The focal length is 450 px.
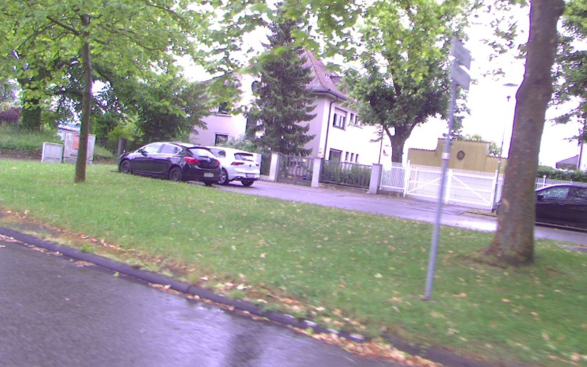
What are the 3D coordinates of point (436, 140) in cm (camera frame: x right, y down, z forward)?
(860, -249, 2627)

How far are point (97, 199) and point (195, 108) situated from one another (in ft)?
78.0

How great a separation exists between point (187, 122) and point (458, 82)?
2883 cm

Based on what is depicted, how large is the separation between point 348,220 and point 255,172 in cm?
931

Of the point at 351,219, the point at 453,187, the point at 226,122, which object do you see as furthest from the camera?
the point at 226,122

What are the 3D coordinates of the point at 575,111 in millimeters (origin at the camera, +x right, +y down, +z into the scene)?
(13269, -3277, 19977)

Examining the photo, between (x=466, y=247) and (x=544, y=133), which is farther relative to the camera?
(x=466, y=247)

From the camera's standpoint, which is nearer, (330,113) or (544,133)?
(544,133)

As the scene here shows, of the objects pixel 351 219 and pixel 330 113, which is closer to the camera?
pixel 351 219

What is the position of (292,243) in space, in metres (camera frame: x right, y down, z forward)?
(-0.01, 0.97, 7.62)

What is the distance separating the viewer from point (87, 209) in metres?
9.16

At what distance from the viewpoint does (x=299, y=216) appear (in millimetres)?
10127

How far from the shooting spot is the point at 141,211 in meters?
9.44

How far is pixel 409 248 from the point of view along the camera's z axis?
7.57m

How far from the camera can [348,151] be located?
36.6 m

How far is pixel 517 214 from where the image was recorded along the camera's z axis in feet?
21.8

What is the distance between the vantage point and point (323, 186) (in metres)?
24.7

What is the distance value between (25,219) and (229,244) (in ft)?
12.9

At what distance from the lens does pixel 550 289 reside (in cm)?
572

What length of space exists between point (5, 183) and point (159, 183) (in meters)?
4.08

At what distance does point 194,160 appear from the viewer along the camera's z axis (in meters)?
16.0

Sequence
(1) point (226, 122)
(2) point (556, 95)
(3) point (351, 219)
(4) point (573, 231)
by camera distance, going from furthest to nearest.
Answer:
(1) point (226, 122)
(4) point (573, 231)
(3) point (351, 219)
(2) point (556, 95)

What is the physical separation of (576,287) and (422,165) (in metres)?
21.5
